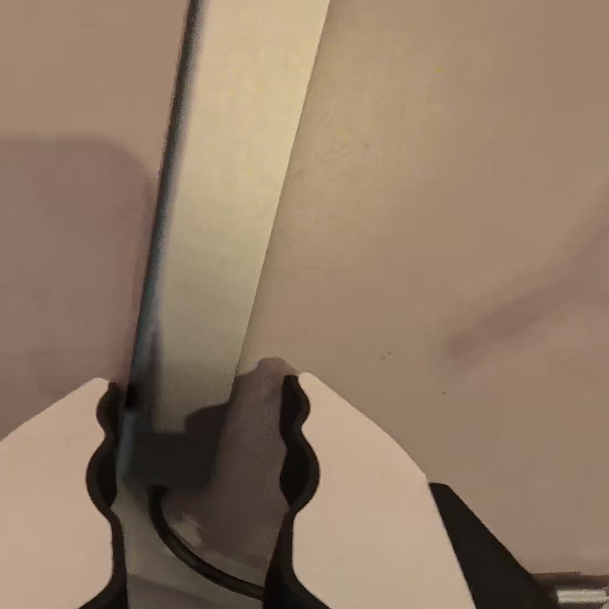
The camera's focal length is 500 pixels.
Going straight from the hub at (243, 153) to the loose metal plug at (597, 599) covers 0.181 m.
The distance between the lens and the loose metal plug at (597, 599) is 0.174 m.
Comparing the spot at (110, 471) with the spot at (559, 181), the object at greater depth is the spot at (559, 181).
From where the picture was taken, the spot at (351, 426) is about 0.107 m away.
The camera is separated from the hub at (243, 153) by 0.130 m.
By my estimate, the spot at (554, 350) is 0.158 m from the camera.
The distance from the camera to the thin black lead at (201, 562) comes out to 0.149 m.
